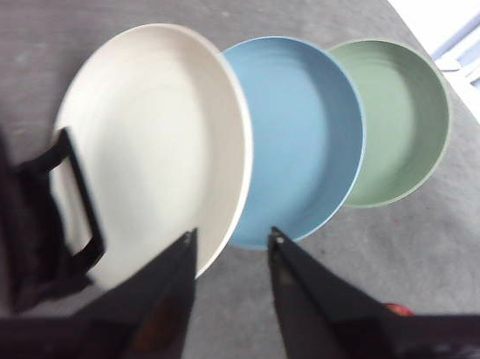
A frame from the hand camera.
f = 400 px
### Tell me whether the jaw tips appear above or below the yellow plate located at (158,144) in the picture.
The jaw tips appear below the yellow plate located at (158,144) in the picture.

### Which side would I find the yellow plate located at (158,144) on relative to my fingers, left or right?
Should be left.

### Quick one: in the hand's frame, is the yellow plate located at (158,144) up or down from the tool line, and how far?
Go 27 millimeters down.

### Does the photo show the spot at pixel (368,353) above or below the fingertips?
In the photo, the spot at pixel (368,353) is below the fingertips.

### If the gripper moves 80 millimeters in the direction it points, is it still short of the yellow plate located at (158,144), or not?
yes

